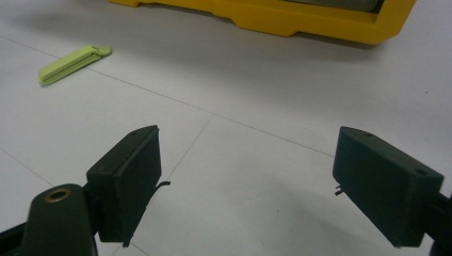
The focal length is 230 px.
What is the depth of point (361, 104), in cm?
15.4
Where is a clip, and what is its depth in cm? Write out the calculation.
Location: (71, 64)
Edges: (39, 79), (105, 45)
Apparent size = √((105 - 39)² + (79 - 45)²) = 74 px
Real size ≈ 6.4 cm
Depth = focal length × real size / apparent size = 230 × 6.4 / 74 = 19.9 cm
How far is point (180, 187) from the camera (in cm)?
13.4
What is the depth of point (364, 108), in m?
0.15
